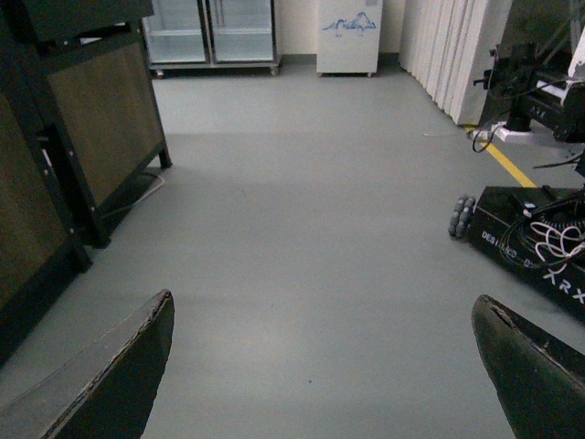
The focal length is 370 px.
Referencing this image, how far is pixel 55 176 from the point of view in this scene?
3.694 ft

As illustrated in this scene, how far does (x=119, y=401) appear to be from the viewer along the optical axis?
7.4cm

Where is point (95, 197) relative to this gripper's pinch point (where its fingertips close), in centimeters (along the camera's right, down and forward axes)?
(-67.7, -11.3, 112.6)

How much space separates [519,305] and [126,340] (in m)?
1.10

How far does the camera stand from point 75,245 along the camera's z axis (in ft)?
3.62

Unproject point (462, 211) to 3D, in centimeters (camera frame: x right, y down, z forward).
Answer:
(55.1, -4.0, 118.1)

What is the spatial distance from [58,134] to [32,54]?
21.3 centimetres

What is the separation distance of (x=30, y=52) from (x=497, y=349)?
1.24 m

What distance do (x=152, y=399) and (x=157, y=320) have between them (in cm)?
1.9

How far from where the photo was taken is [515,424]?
83 millimetres

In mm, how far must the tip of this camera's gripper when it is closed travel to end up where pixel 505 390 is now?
48

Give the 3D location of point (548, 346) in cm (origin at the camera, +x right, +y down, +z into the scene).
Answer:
(5.4, 2.6, 7.6)

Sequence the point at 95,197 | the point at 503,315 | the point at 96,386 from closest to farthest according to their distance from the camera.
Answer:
the point at 96,386 < the point at 503,315 < the point at 95,197

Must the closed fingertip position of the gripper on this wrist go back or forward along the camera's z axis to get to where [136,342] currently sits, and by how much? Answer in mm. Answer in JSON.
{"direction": "back", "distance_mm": 22}

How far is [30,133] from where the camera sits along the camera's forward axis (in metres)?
0.96

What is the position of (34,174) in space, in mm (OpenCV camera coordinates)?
(-699, -134, 975)

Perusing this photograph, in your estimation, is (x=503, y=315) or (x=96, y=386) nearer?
(x=96, y=386)

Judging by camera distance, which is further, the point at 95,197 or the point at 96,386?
the point at 95,197

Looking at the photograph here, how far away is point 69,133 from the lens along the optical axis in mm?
1099

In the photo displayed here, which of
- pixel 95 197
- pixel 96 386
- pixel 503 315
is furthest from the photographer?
pixel 95 197

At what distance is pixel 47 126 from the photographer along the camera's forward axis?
1018 millimetres

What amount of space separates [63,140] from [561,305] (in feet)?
4.72

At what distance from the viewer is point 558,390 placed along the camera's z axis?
0.235ft

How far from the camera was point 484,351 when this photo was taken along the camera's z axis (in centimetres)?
9.4

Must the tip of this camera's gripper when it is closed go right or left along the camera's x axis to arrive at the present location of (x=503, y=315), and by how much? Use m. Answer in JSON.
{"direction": "right", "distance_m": 0.043}
